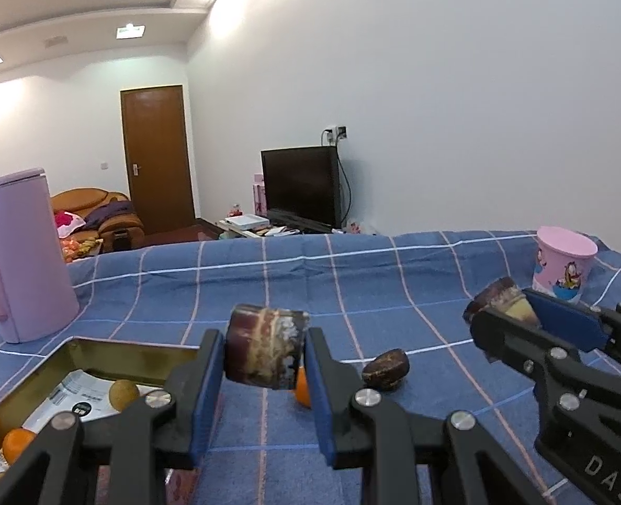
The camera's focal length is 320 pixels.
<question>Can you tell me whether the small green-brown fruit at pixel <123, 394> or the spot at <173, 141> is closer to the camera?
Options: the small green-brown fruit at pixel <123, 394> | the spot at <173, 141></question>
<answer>the small green-brown fruit at pixel <123, 394></answer>
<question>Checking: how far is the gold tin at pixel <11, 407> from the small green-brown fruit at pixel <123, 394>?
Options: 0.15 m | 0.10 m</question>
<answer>0.10 m</answer>
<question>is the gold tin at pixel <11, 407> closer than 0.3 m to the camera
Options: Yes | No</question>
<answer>Yes</answer>
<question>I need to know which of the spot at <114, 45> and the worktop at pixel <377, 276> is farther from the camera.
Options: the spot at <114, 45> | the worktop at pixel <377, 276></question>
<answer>the spot at <114, 45></answer>
